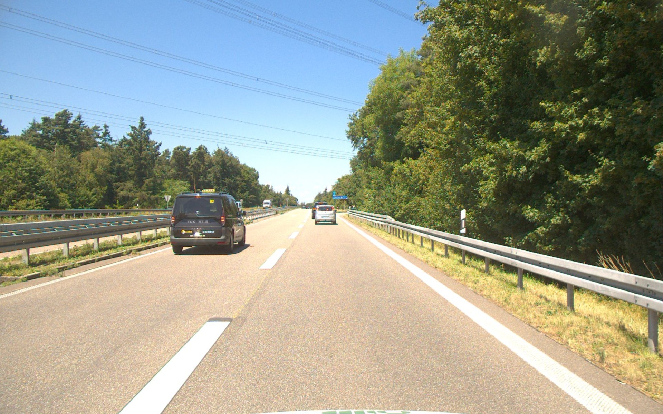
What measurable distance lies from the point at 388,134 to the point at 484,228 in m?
34.3

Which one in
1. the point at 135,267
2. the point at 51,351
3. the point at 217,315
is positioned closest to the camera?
the point at 51,351

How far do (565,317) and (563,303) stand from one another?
1155mm

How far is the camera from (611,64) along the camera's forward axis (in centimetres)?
962

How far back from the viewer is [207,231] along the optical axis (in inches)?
597

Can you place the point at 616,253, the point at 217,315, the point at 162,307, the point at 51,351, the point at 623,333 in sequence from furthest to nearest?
the point at 616,253 > the point at 162,307 > the point at 217,315 > the point at 623,333 > the point at 51,351

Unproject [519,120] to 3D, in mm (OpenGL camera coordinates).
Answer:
(4493, 1950, -13754)

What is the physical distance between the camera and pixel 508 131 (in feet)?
46.6

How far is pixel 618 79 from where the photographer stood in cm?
1105

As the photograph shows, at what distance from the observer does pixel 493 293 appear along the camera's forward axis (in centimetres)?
992

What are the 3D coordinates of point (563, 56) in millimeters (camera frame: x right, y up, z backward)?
(4319, 2679, -10642)

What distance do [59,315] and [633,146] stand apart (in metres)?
9.58

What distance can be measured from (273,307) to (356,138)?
2073 inches

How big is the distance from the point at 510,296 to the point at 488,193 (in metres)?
3.68

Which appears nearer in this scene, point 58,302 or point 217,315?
point 217,315

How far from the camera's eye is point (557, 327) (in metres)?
7.13

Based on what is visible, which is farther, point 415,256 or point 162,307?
point 415,256

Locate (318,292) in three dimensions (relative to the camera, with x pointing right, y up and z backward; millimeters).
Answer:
(-338, -1526, -10002)

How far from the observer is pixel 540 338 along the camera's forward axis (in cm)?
664

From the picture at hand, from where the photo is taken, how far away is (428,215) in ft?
100

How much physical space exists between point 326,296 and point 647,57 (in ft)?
20.8

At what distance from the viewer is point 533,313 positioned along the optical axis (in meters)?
8.05

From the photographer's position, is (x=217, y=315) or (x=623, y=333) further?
(x=217, y=315)
